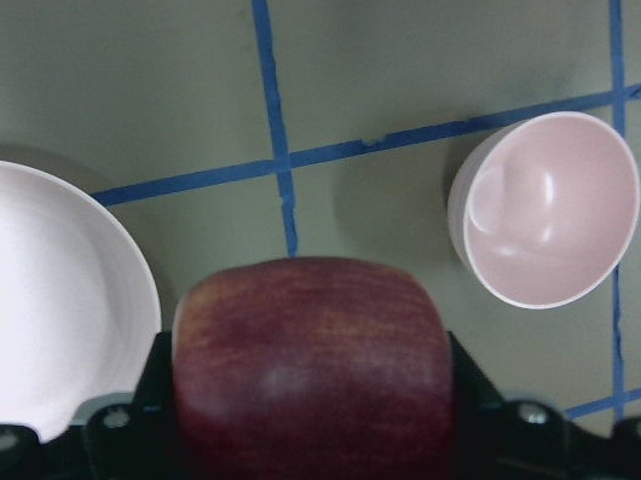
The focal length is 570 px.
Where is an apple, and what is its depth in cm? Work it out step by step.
Location: (315, 364)
Edges: (174, 385), (451, 385)
Apparent span = 451 - 174 = 277 px
Physical span ~ 6.1 cm
Depth = focal length * physical span / apparent span = 570 * 6.1 / 277 = 12.6 cm
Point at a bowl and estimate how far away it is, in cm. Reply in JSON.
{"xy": [542, 203], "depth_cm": 39.6}
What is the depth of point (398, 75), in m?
0.36
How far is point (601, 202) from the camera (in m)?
0.37
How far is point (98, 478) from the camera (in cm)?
8.3
